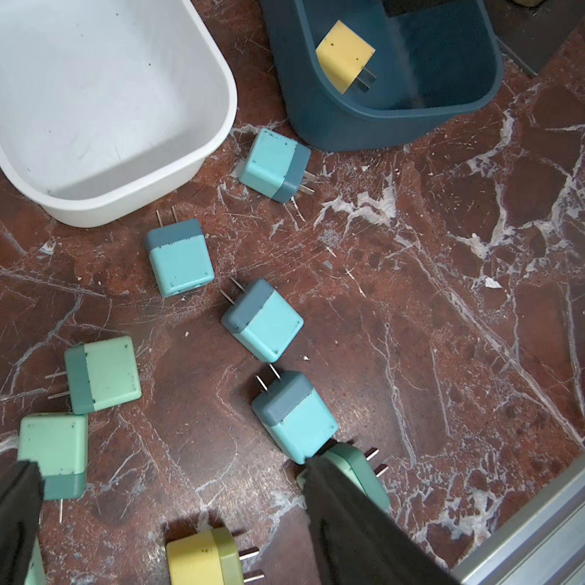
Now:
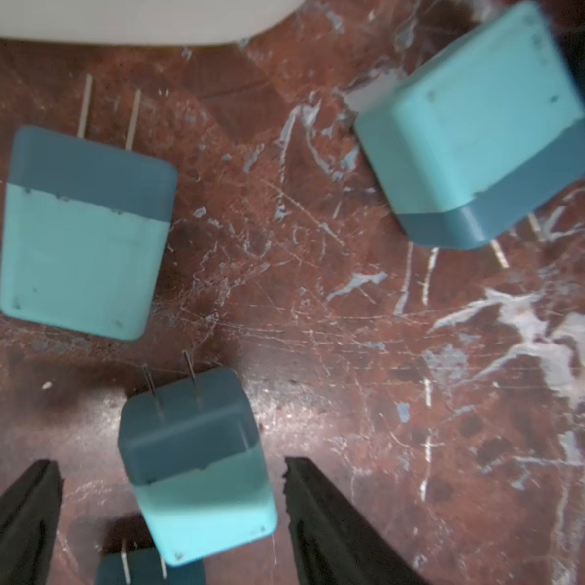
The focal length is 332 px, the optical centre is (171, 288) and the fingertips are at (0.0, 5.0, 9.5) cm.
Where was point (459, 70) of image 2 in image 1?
[257, 150]
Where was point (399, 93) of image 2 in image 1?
[246, 164]
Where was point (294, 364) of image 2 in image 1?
[274, 270]
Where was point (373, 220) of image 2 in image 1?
[266, 204]
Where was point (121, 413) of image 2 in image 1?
[221, 325]
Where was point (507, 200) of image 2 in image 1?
[294, 172]
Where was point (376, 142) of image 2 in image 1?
[249, 181]
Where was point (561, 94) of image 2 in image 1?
[287, 141]
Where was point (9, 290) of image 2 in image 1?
[167, 282]
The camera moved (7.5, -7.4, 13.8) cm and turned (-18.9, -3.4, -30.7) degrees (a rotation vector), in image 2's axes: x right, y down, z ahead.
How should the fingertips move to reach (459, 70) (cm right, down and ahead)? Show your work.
In image 1: (257, 150)
Lens distortion: small, but non-square pixels can throw off triangulation
Depth ≈ 8.2 cm
Right of the camera ≈ 7.2 cm
Down from the camera ≈ -5.1 cm
From the fingertips = (right, down, depth) − fingertips = (7.2, -5.1, 8.2) − (0.0, 5.0, 9.5) = (7.2, -10.1, -1.3) cm
Between the fingers? no
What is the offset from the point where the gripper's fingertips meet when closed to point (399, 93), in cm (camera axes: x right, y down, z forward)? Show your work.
In image 1: (246, 164)
Lens distortion: small, but non-square pixels can throw off triangulation
Depth ≈ 8.7 cm
Right of the camera ≈ 6.0 cm
Down from the camera ≈ -4.8 cm
From the fingertips = (right, down, depth) − fingertips = (6.0, -4.8, 8.7) − (0.0, 5.0, 9.5) = (6.0, -9.8, -0.8) cm
Between the fingers? no
